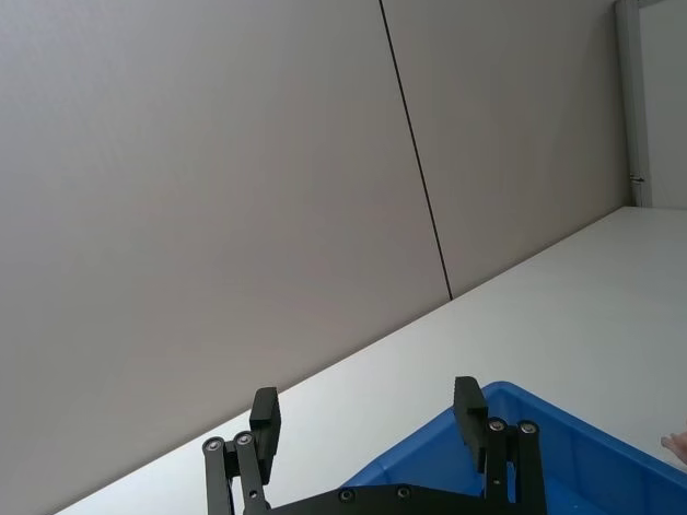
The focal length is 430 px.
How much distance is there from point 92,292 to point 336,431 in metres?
0.290

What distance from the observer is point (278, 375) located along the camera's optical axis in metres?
0.549

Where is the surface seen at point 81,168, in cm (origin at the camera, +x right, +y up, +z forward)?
(-25.9, 8.8, 42.2)

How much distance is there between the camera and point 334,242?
55.2 cm

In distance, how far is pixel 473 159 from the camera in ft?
2.061

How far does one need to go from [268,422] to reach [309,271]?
38.4 cm

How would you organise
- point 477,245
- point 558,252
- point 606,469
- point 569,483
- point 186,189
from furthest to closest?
point 558,252, point 477,245, point 186,189, point 569,483, point 606,469

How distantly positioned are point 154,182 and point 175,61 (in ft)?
0.417

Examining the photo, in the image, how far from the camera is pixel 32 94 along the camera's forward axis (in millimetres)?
396

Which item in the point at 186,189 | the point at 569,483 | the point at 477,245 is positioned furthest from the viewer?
the point at 477,245

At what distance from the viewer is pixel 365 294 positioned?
58.6 cm

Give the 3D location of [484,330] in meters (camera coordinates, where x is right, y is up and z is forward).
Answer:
(0.180, -0.094, 0.552)

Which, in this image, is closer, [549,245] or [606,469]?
[606,469]

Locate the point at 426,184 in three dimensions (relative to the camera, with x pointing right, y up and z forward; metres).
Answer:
(0.115, 0.102, 0.600)

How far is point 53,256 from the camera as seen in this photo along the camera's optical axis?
420 mm

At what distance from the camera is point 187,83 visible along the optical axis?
45.2 cm

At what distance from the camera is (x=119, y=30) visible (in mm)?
418

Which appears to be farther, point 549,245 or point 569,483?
point 549,245

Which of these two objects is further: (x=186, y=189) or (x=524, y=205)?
(x=524, y=205)

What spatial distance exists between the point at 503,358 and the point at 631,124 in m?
0.527

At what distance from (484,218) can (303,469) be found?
43.8 centimetres

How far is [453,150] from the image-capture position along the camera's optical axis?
611 mm

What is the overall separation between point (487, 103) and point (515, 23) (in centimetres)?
12.5
